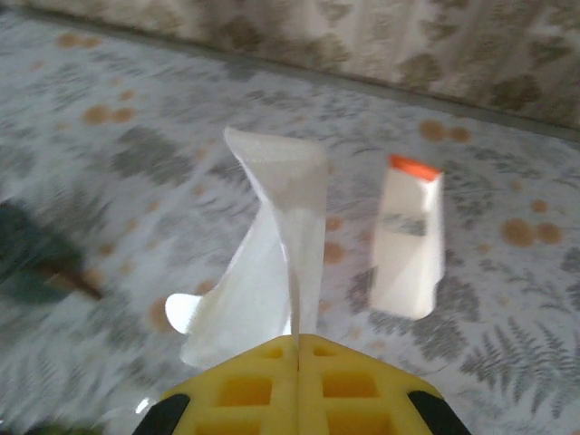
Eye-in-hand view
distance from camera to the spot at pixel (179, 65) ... 0.57 metres
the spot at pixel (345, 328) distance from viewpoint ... 0.40 metres
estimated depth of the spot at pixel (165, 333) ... 0.40 metres
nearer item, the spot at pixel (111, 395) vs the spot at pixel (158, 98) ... The spot at pixel (111, 395)
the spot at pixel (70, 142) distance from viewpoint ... 0.51 metres
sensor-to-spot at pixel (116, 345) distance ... 0.40 metres
